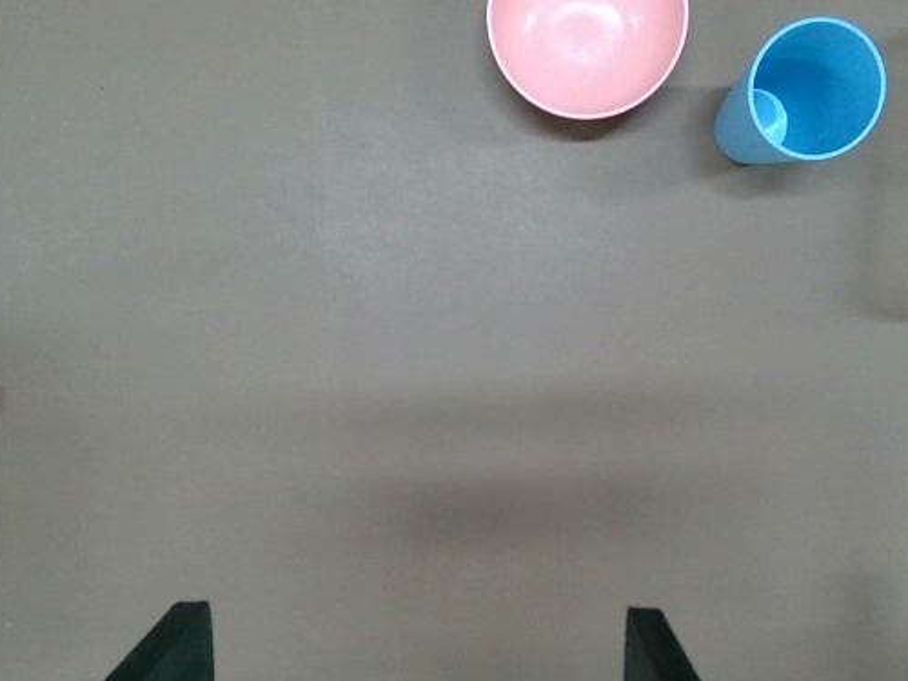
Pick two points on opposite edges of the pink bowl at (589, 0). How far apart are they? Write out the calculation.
Physical size ≈ 13.5 cm
Opposite edges: (487, 23), (687, 23)
Size in the image = 687 - 487 = 200 px
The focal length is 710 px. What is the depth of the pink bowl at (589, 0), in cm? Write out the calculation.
Depth = focal length · physical size / size in the image = 710 · 13.5 / 200 = 47.9 cm
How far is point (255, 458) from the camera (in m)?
0.564
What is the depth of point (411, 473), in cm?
56.4
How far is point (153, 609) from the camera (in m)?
0.581
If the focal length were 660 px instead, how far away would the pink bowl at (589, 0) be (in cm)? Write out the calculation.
Depth = focal length · physical size / size in the image = 660 · 13.5 / 200 = 44.5 cm
